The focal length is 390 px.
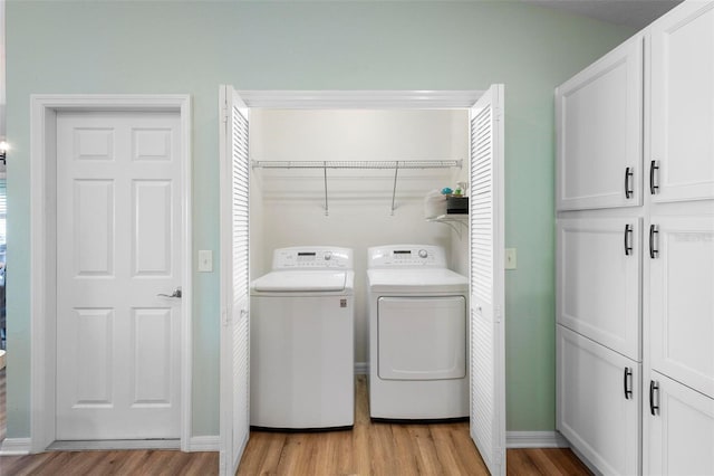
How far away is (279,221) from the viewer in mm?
3463

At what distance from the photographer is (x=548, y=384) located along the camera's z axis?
7.29ft

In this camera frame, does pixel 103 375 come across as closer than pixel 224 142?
No

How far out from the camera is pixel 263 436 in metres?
2.37

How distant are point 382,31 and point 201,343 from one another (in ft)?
6.52

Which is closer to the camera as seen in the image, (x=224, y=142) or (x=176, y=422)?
(x=224, y=142)

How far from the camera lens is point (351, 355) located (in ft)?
7.93

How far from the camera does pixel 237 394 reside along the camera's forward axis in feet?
6.70

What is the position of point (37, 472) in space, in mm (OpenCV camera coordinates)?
(-1633, 1194, 2008)

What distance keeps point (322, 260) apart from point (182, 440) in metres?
1.48

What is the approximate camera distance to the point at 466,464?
2078 millimetres

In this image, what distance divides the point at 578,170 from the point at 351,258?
171 cm

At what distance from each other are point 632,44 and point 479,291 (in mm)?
1273

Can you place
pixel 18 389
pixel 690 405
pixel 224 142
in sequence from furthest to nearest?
pixel 18 389
pixel 224 142
pixel 690 405

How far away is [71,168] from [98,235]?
16.0 inches

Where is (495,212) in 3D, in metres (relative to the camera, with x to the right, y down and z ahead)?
(0.65, -0.12, 1.84)

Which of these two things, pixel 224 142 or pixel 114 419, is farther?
pixel 114 419

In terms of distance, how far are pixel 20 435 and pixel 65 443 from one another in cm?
22

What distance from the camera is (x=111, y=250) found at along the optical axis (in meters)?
2.26

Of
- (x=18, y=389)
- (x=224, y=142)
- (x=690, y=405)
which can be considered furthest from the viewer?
(x=18, y=389)

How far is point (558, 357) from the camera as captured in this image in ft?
7.13

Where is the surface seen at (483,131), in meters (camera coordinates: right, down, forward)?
(0.64, -0.54, 2.00)

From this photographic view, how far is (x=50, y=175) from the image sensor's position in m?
2.20
